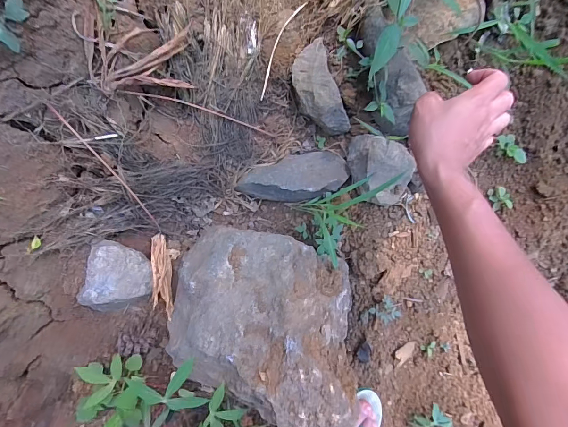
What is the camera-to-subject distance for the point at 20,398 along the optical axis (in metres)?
0.477

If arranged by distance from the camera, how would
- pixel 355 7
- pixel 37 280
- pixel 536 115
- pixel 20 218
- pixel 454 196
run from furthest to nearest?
pixel 536 115
pixel 355 7
pixel 37 280
pixel 20 218
pixel 454 196

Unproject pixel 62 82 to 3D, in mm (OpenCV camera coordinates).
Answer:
(-266, -157, 405)

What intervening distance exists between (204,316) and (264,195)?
0.689 feet

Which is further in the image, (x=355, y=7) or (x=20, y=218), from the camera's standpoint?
(x=355, y=7)

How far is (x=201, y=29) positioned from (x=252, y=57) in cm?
8.2

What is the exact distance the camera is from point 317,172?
0.524m

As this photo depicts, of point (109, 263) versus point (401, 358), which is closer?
point (109, 263)

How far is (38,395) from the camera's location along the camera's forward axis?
1.612 feet

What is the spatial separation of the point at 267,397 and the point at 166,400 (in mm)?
120

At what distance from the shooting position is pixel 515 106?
0.595 metres

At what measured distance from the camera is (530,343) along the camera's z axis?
9.80 inches

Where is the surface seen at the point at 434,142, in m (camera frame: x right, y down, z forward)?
(0.157, -0.074, 0.354)

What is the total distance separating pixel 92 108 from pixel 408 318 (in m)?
0.582

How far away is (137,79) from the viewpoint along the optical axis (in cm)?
43.6

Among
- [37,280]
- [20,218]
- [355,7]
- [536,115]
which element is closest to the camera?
[20,218]

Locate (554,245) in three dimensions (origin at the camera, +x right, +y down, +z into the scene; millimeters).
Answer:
(507, 60, 635)

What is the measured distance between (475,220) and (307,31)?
40.2 centimetres

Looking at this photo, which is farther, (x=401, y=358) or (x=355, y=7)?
(x=401, y=358)

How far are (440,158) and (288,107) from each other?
28.9 centimetres

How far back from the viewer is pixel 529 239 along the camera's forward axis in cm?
61.5

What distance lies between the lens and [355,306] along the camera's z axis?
1.891 feet

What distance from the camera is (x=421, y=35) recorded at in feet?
1.793
